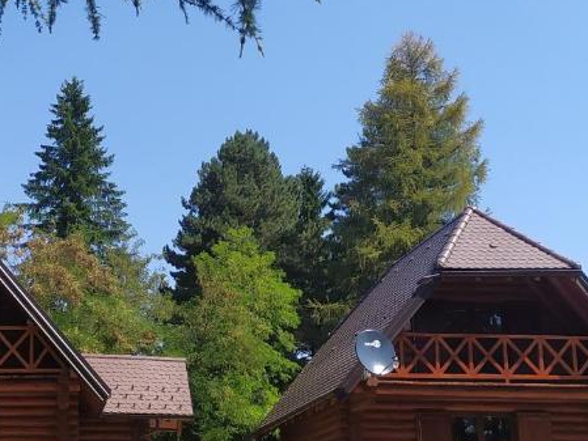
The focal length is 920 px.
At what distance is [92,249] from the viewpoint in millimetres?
38945

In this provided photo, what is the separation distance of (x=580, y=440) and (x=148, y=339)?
15.7 meters

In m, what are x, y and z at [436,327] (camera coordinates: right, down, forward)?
(3.07, 2.37, 20.58)

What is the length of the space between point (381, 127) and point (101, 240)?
1354 cm

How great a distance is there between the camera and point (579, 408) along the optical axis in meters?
20.4

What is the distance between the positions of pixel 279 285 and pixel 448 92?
11767mm

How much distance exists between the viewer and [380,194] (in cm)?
3889

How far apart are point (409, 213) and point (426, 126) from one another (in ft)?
12.0

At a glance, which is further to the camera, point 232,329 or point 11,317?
point 232,329

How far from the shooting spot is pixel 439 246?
831 inches

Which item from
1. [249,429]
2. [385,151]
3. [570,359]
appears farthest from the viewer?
[385,151]

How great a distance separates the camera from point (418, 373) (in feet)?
63.0

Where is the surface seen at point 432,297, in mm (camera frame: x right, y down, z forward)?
(2956, 1702, 20490)

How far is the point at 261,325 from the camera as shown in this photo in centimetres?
3194

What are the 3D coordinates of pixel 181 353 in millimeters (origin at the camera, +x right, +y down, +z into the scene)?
(-3872, 4609, 31396)

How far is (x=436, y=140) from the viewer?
38.7 metres

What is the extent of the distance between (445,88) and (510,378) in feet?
72.5

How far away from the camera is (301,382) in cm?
2428

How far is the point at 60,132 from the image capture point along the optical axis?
1779 inches

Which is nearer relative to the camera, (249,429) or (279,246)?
(249,429)

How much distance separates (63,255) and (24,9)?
83.9 feet

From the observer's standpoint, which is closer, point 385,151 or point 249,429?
point 249,429

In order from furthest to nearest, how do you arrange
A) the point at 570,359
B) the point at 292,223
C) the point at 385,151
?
1. the point at 292,223
2. the point at 385,151
3. the point at 570,359
